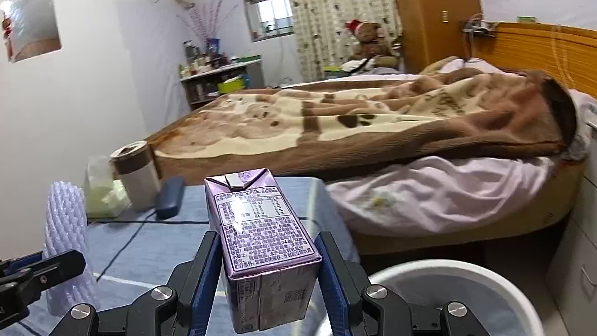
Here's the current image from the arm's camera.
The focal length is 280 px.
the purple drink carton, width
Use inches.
approximately 1.3 inches
